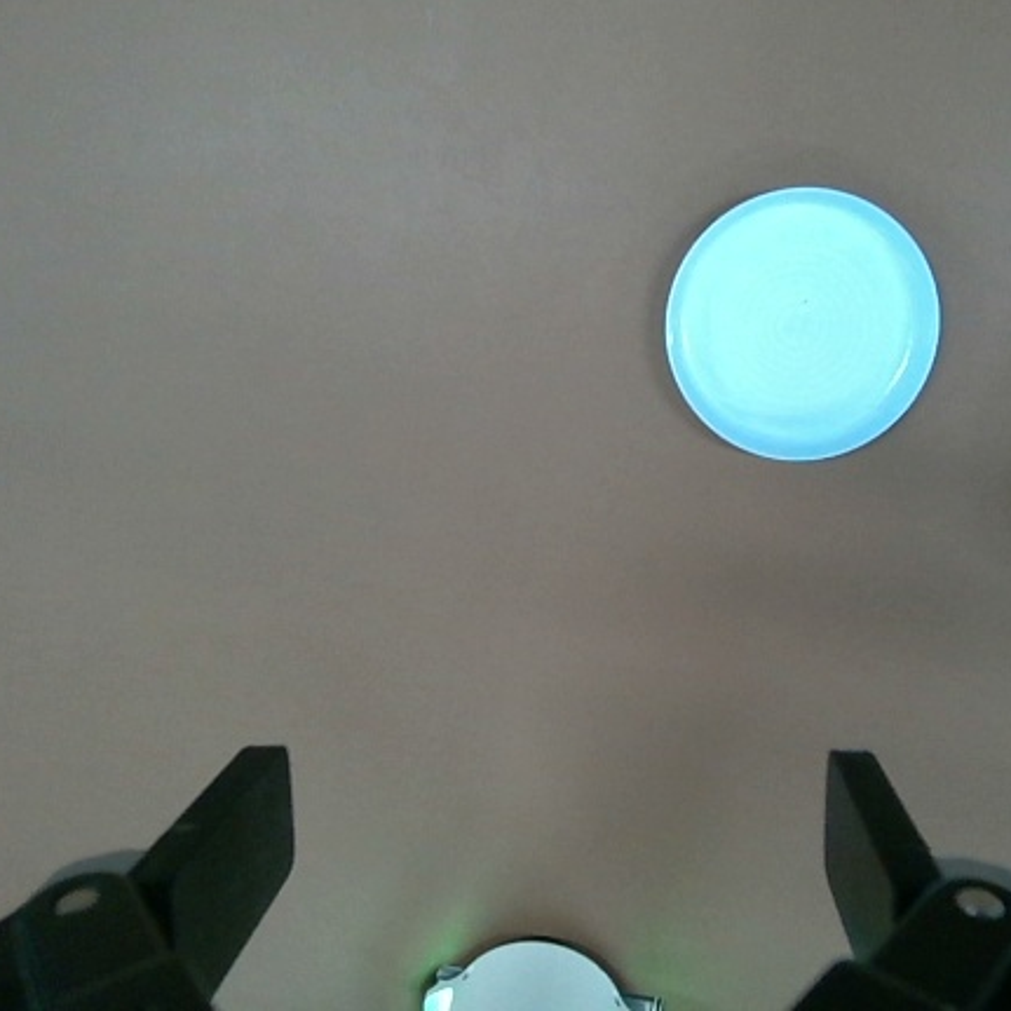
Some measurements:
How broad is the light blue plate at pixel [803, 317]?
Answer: Around 18.5 cm
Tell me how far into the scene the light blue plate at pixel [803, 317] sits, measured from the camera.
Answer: Around 63.4 cm
